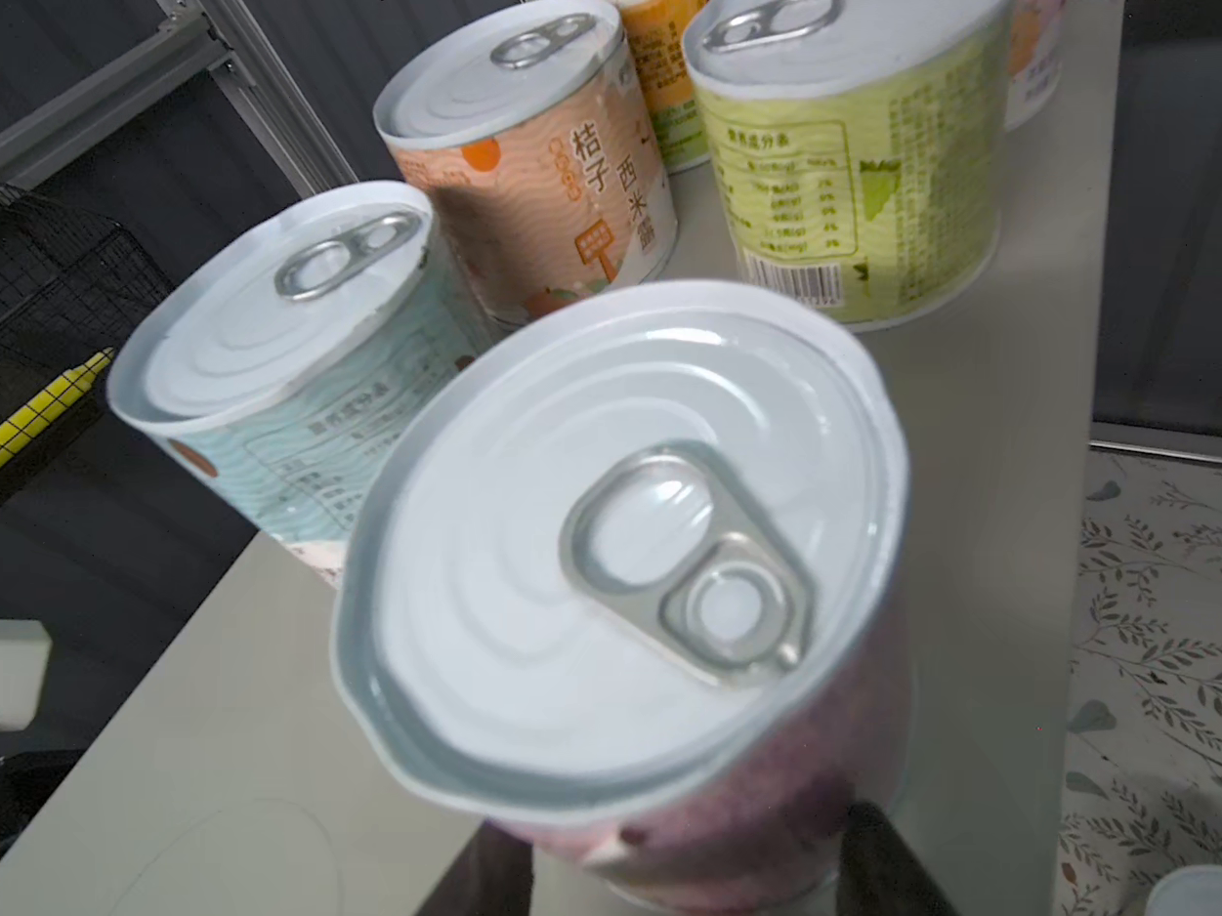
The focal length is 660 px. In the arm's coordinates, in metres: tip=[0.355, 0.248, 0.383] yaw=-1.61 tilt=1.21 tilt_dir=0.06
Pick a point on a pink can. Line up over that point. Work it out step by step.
Pink can: pixel (549, 706)
Going straight down, the gripper lands at: (680, 840)
Gap right in the picture ≈ -0.003 m
Gap up in the picture ≈ 0.003 m
Picture right, in the arm's axes = (cos(yaw), sin(yaw)) = (cos(-1.61), sin(-1.61)) = (-0.039, -0.999)
Picture up, in the arm's axes = (-sin(yaw), cos(yaw)) = (0.999, -0.039)
Move = gap right × picture right + gap up × picture up = -0.003 × (-0.039, -0.999) + 0.003 × (0.999, -0.039) = (0.003, 0.003) m
Goal = tip + move = (0.355, 0.248) + (0.003, 0.003) = (0.358, 0.251) m
Length of the move = √(0.003² + 0.003²) = 0.004 m
Already lined up (within 0.02 m)? 0.004 < 0.02, so yes
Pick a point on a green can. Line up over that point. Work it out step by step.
Green can: pixel (849, 51)
Going straight down, the gripper lands at: (680, 840)
Gap right in the picture ≈ 0.049 m
Gap up in the picture ≈ 0.125 m
Picture right, in the arm's axes = (cos(yaw), sin(yaw)) = (cos(-1.61), sin(-1.61)) = (-0.039, -0.999)
Picture up, in the arm's axes = (-sin(yaw), cos(yaw)) = (0.999, -0.039)
Move = gap right × picture right + gap up × picture up = 0.049 × (-0.039, -0.999) + 0.125 × (0.999, -0.039) = (0.123, -0.054) m
Goal = tip + move = (0.355, 0.248) + (0.123, -0.054) = (0.478, 0.194) m
Length of the move = √(0.123² + (-0.054)²) = 0.134 m
Already lined up (within 0.02 m)? 0.134 ≥ 0.02, so no
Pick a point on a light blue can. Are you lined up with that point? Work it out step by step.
Light blue can: pixel (288, 360)
Going straight down, the gripper lands at: (680, 840)
Gap right in the picture ≈ -0.067 m
Gap up in the picture ≈ 0.074 m
Picture right, in the arm's axes = (cos(yaw), sin(yaw)) = (cos(-1.61), sin(-1.61)) = (-0.039, -0.999)
Picture up, in the arm's axes = (-sin(yaw), cos(yaw)) = (0.999, -0.039)
Move = gap right × picture right + gap up × picture up = -0.067 × (-0.039, -0.999) + 0.074 × (0.999, -0.039) = (0.077, 0.064) m
Goal = tip + move = (0.355, 0.248) + (0.077, 0.064) = (0.432, 0.312) m
Length of the move = √(0.077² + 0.064²) = 0.100 m
Lined up (within 0.02 m)? 0.100 ≥ 0.02, so no
